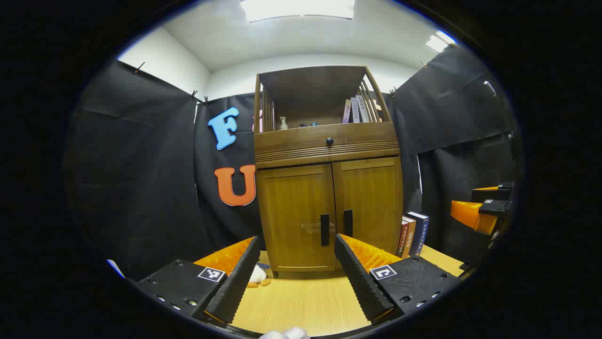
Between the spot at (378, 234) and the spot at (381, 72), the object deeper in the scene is the spot at (381, 72).
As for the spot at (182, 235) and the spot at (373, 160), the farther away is the spot at (182, 235).
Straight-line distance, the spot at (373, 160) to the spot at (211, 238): 1109 millimeters.
